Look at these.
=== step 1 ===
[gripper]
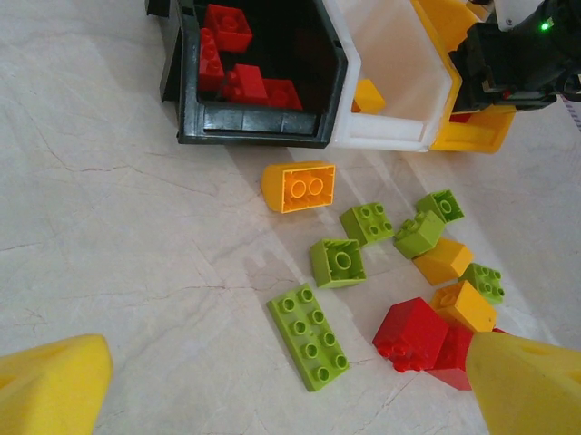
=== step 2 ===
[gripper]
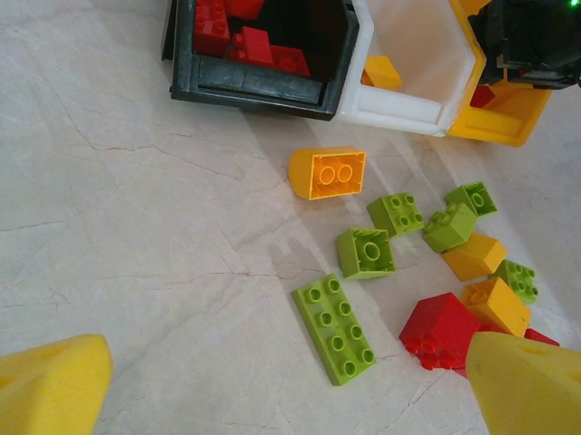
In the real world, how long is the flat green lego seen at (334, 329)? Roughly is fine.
About 6 centimeters.
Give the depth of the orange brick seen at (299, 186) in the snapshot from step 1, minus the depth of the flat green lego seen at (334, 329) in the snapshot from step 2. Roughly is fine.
4 centimeters.
